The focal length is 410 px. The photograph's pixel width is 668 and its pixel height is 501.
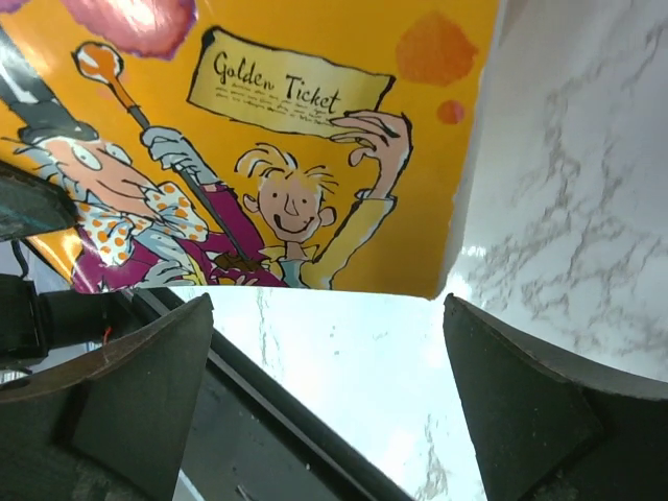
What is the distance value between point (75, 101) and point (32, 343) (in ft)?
1.33

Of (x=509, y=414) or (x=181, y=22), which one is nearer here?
(x=181, y=22)

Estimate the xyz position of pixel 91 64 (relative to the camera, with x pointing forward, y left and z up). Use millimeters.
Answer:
(82, 49, 38)

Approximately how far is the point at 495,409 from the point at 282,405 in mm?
223

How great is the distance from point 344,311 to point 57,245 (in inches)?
6.61

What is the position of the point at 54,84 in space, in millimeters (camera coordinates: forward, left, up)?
(85, 59, 35)

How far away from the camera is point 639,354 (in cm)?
16.2

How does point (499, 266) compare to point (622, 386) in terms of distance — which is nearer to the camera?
point (622, 386)

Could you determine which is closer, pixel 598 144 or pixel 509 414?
pixel 509 414

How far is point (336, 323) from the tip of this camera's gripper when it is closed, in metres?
0.12

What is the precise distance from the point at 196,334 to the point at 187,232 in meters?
0.04

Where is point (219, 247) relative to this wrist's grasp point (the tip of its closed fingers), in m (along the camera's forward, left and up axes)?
(-0.032, 0.030, 0.022)

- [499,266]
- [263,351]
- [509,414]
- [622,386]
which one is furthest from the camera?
[263,351]

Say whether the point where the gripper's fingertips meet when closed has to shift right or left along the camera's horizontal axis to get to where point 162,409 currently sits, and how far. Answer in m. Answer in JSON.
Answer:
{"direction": "left", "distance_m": 0.043}

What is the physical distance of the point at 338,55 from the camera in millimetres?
79

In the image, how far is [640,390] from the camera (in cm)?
6.7

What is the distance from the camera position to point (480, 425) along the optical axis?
0.12 m

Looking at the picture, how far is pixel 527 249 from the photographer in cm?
18.7

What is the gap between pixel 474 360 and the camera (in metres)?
0.12

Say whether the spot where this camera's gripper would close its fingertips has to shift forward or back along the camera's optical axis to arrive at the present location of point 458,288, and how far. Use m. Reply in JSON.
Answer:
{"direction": "forward", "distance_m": 0.060}

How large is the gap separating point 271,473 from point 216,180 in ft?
0.90

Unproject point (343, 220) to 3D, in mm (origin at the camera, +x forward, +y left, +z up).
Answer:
(107, -3, 8)

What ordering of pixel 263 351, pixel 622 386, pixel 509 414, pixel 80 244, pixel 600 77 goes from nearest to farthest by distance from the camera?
pixel 622 386, pixel 509 414, pixel 80 244, pixel 600 77, pixel 263 351

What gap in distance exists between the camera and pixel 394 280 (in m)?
0.12

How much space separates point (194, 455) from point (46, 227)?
32.7cm

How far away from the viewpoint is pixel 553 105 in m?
0.18

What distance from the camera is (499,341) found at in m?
0.10
